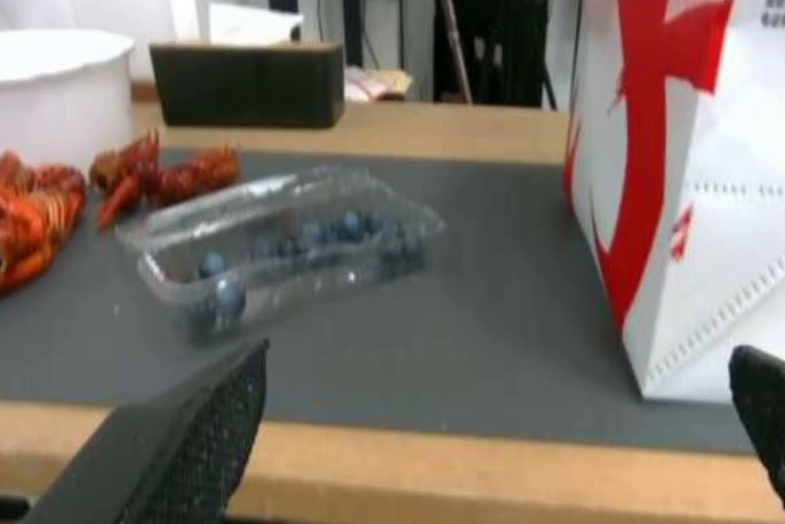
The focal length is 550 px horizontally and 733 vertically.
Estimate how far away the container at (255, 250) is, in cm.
39.8
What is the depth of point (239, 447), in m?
0.11
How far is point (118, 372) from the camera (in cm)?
33.6
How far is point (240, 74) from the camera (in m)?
0.71
